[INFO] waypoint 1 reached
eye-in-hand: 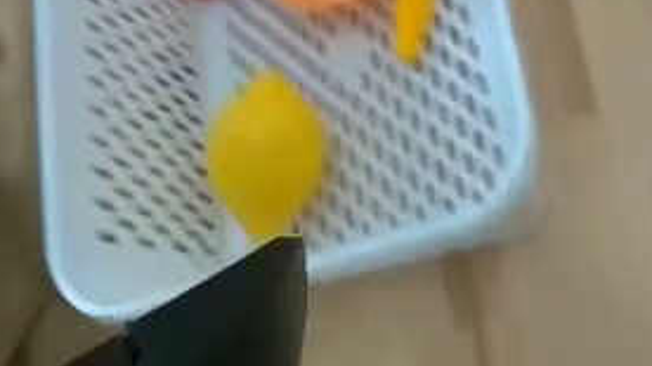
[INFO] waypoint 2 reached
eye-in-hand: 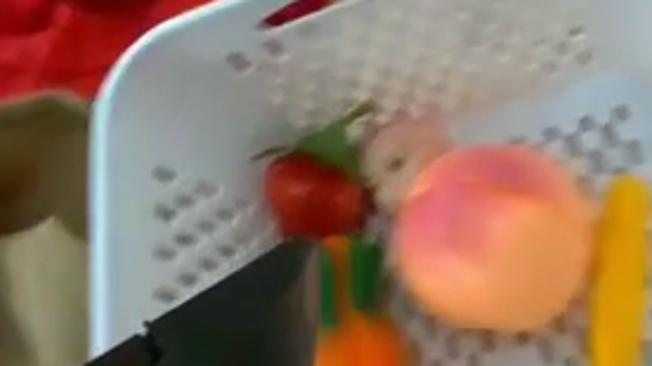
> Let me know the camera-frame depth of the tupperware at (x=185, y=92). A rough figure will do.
206 millimeters
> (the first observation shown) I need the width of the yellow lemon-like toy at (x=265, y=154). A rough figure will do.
49 millimeters
